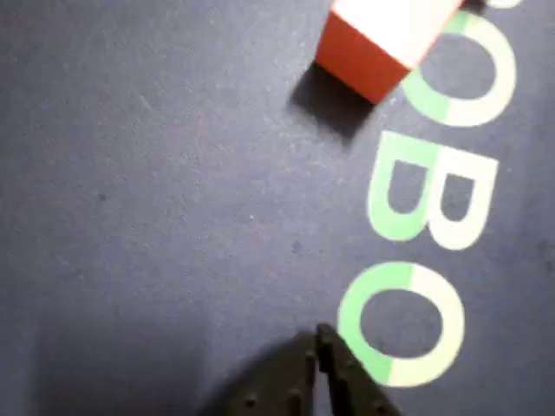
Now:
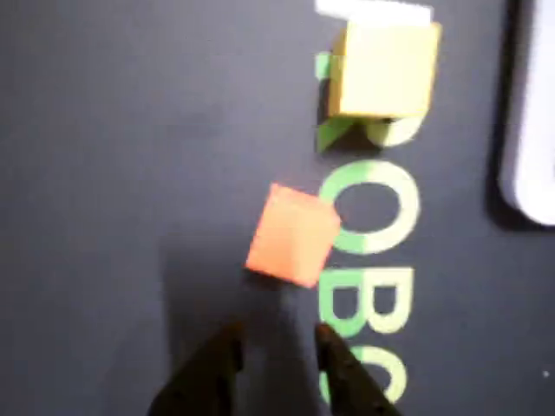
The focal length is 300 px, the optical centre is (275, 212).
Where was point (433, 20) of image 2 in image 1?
out of view
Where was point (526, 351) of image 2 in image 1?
out of view
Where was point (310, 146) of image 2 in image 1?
hidden
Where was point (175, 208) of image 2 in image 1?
[218, 81]
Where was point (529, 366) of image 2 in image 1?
out of view
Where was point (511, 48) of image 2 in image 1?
out of view
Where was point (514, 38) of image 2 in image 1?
out of view
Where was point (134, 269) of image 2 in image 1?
[123, 152]
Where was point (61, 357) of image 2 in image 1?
out of view
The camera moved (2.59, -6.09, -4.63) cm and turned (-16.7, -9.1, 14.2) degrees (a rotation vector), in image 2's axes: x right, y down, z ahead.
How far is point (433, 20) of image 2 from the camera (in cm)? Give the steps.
Same point in image 1: out of view, so can't triangulate
Depth ≈ 11.1 cm
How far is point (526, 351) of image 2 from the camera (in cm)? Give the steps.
Same point in image 1: out of view, so can't triangulate
Depth ≈ 14.9 cm
